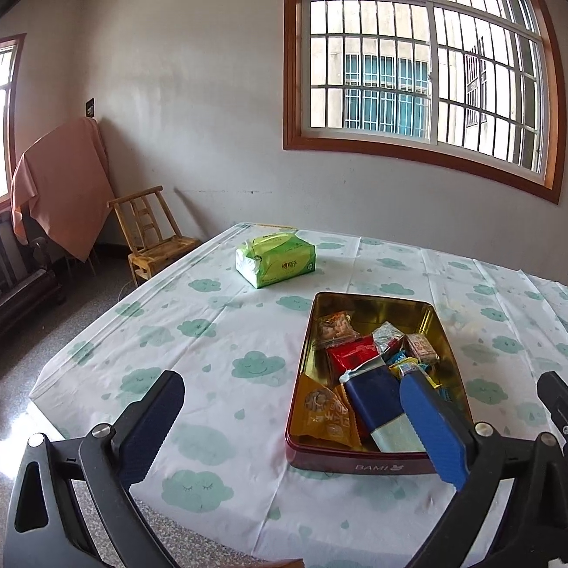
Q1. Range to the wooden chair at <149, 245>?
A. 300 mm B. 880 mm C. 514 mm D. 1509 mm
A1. D

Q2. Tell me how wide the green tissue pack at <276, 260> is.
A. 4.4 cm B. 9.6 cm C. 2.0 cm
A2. B

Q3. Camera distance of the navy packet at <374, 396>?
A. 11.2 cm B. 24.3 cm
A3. B

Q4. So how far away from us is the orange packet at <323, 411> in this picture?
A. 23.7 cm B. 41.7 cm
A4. A

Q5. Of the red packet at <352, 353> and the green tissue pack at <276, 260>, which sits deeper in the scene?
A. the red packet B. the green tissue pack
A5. B

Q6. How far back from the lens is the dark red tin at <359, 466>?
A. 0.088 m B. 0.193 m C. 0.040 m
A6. B

